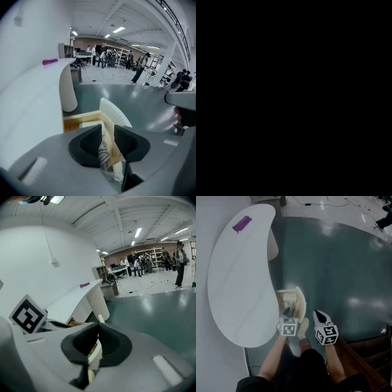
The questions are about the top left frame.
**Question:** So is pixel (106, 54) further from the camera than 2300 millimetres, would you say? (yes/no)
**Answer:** Yes

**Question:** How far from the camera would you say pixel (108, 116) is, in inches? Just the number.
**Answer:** 9.3

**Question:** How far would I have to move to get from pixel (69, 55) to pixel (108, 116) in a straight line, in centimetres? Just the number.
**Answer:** 203.9

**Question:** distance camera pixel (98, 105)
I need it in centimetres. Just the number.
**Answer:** 112.4

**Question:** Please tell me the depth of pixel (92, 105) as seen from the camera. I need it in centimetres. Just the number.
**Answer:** 110.8

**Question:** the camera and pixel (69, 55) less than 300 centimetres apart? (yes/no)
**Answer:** Yes

